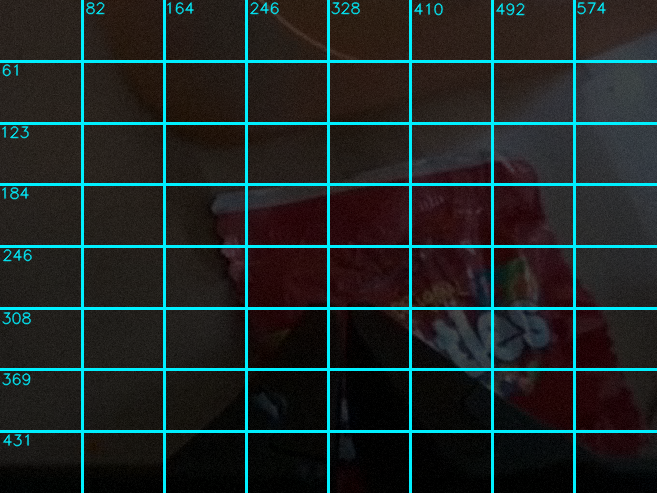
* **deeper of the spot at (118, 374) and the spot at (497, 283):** the spot at (497, 283)
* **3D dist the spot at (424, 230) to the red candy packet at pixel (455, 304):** 0.6 in
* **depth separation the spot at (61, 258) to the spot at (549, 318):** 1.9 in
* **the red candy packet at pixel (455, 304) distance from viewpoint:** 4.9 in
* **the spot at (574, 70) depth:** 7.2 in
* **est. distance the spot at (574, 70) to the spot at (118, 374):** 6.0 in
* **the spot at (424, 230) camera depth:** 5.0 in
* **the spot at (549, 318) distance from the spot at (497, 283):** 0.6 in
